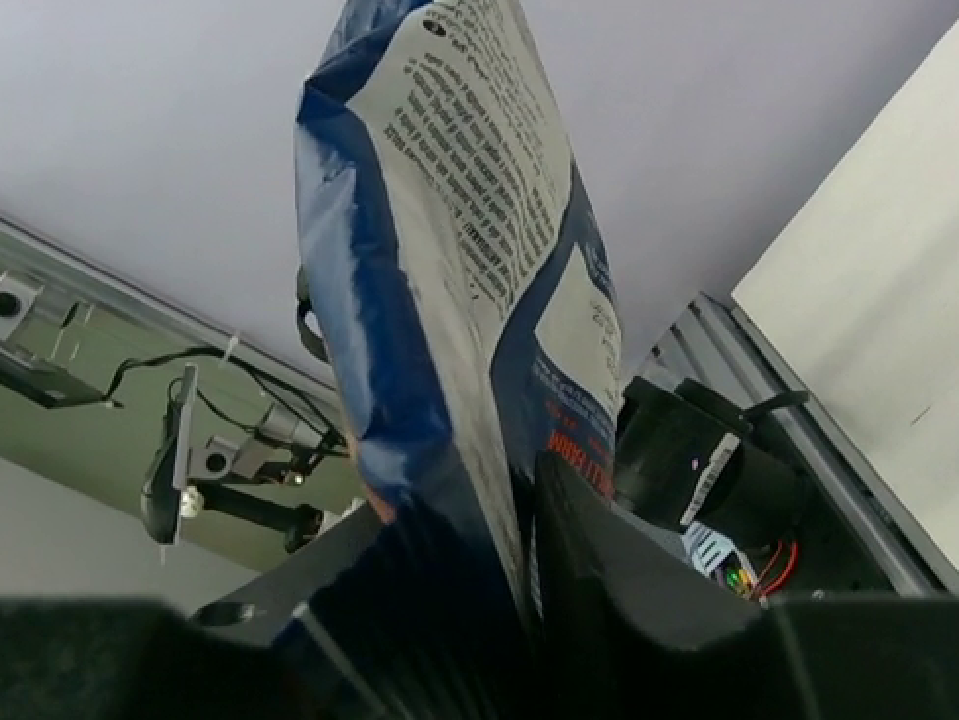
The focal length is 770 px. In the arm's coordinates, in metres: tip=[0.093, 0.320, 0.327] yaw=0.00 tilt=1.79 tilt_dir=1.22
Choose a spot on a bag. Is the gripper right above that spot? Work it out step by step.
Bag: pixel (425, 38)
Spot straight below the gripper: right of the image
Offset right in the image ~ 0.060 m (as if seen from straight overhead; perspective puts the point's pixel left of the landing spot)
Offset up in the image ~ -0.008 m
Image right, in the arm's axes = (cos(yaw), sin(yaw)) = (cos(0.00), sin(0.00)) = (1.000, 0.000)
Image up, in the arm's axes = (-sin(yaw), cos(yaw)) = (0.000, 1.000)
Move = offset right * image right + offset up * image up = 0.060 * (1.000, 0.000) + (-0.008) * (0.000, 1.000) = (0.060, -0.008) m
Target = tip + move = (0.093, 0.320) + (0.060, -0.008) = (0.153, 0.312) m
Length of the move = sqrt(0.060**2 + (-0.008)**2) = 0.061 m
Lined up (within 0.02 m)? 0.061 >= 0.02, so no
